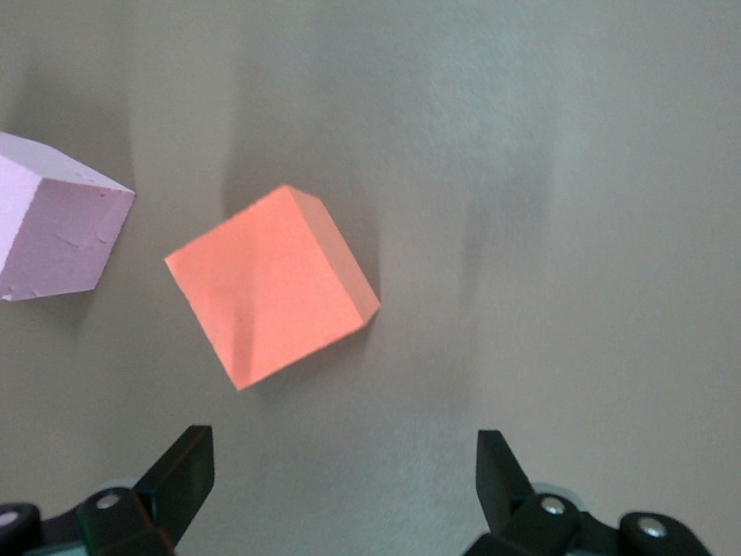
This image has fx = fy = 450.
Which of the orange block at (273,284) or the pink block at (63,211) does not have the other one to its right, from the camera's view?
the orange block

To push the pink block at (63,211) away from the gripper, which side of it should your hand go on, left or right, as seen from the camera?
right

